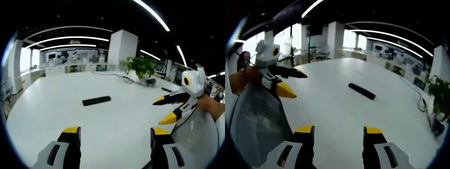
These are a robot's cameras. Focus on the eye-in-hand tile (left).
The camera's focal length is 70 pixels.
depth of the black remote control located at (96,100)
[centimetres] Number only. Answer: 36.0
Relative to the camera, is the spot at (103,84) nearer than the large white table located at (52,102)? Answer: No
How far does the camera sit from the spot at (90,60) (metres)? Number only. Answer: 3.282
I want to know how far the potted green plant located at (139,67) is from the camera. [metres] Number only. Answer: 0.681
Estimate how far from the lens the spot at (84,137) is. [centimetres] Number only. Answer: 18.1
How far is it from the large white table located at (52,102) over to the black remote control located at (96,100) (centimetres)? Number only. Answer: 25.1
